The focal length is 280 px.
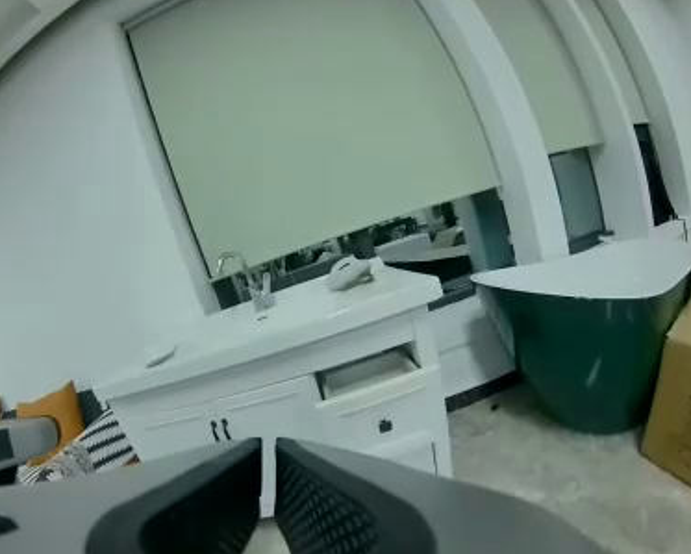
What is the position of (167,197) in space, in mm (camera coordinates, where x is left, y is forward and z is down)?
(789, 1089, -388)

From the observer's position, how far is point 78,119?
0.909m

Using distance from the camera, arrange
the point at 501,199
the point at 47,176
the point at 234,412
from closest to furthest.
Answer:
the point at 234,412 < the point at 47,176 < the point at 501,199

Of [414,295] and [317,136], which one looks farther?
[317,136]

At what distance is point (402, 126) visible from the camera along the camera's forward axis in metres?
1.351

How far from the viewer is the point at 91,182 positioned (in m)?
0.954

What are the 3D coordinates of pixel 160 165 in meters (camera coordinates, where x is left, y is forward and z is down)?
(0.844, 1.097, -0.558)

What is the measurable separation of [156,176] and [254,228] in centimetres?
52.2

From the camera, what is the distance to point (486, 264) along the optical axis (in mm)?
1828

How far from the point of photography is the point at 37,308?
3.080 ft

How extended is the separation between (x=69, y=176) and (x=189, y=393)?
128.5cm

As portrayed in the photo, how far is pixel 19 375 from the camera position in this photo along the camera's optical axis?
36.56 inches

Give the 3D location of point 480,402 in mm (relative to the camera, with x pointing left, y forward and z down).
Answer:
(-691, 1307, 596)

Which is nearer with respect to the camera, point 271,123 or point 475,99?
point 271,123

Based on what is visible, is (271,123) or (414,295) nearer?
(414,295)

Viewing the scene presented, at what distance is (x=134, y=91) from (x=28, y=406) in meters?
1.857

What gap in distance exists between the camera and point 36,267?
92.1 centimetres

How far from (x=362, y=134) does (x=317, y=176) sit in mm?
306

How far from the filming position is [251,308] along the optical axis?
43.04 inches

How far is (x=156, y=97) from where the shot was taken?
1.133 meters

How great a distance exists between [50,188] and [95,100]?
515 millimetres

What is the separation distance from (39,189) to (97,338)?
0.894 metres

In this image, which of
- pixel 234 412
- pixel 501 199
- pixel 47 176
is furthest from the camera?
pixel 501 199
